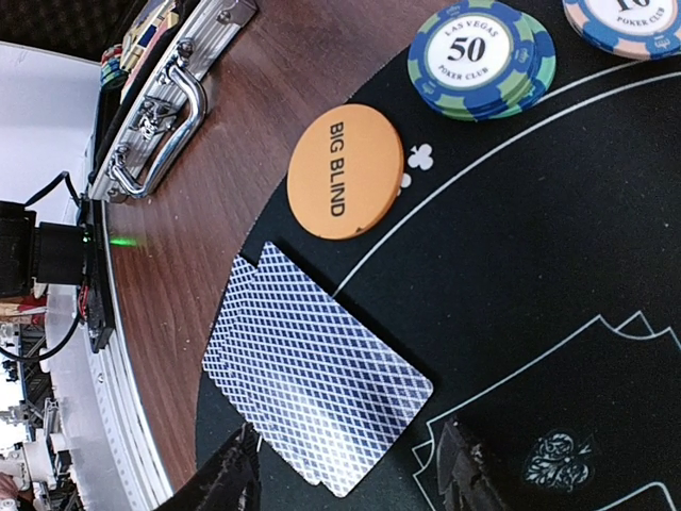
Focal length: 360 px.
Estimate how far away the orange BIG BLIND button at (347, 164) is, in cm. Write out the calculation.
Physical span ≈ 4.8 cm
Endpoints: (323, 238), (367, 106)
Span in the image = √((367 − 323)² + (238 − 106)²) = 139 px
Distance from the camera = focal length × physical span / span in the image = 360 × 4.8 / 139 = 12.4 cm
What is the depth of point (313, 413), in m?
0.123
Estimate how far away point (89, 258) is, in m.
0.292
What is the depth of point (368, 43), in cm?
12.8
